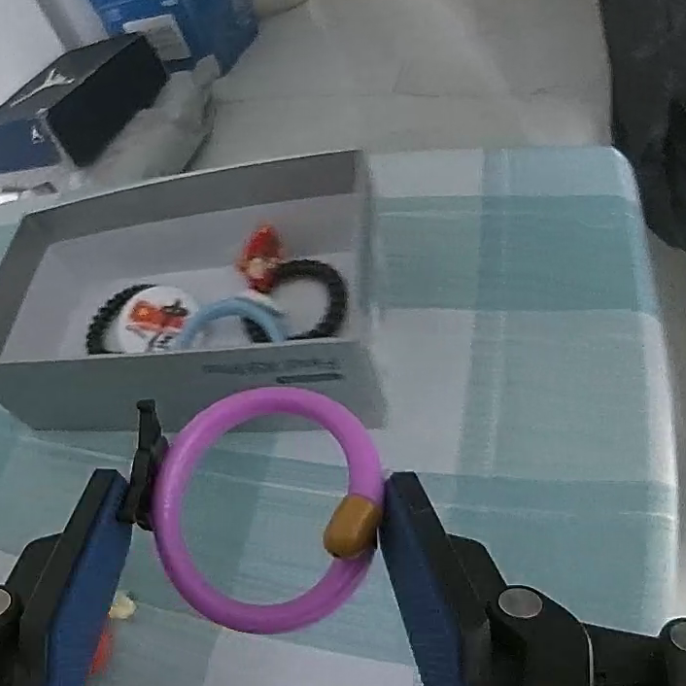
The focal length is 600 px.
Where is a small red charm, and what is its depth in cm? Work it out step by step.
Location: (260, 257)
Endpoints: (248, 286), (276, 230)
Span in pixels = √((276 − 248)² + (286 − 230)²) = 63 px
Physical span ≈ 3.1 cm
Distance from the camera = focal length × physical span ÷ span in pixels = 600 × 3.1 ÷ 63 = 29.5 cm
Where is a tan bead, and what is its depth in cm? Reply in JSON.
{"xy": [352, 530], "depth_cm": 11.0}
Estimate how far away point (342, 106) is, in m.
1.132
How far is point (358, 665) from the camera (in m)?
0.180
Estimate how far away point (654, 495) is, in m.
0.173
